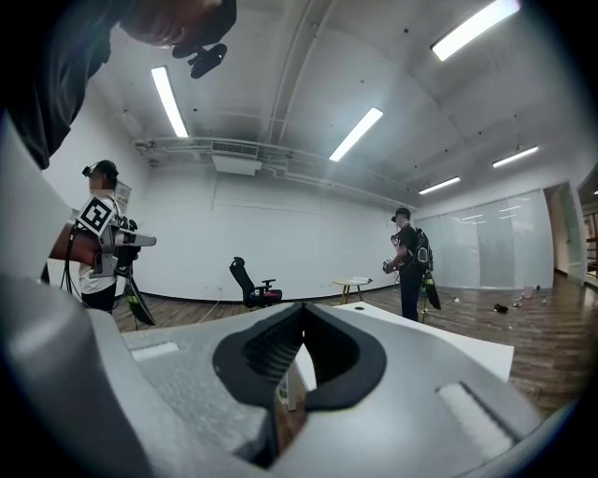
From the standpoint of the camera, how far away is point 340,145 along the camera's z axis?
1.844 metres

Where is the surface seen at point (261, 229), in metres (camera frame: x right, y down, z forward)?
(-0.869, -0.193, 2.822)

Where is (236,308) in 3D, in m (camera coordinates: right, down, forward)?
(-1.241, 1.298, 2.340)

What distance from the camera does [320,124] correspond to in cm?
220.2

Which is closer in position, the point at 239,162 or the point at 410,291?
the point at 410,291

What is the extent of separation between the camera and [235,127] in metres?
2.003

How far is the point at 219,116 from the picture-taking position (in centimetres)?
170.8

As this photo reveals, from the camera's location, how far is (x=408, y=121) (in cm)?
188.6

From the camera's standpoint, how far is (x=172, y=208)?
224.6 cm

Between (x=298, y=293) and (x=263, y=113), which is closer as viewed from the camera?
(x=263, y=113)

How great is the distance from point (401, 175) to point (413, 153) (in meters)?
0.998

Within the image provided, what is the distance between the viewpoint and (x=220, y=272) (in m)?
2.476

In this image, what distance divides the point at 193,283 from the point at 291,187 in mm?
2867

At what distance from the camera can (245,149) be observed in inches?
81.88

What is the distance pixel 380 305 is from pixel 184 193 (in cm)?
459.6

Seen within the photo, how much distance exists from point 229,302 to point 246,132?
3.241m

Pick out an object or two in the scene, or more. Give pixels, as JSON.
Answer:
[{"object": "table", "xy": [475, 352]}]

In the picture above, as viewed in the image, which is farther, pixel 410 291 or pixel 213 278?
pixel 213 278
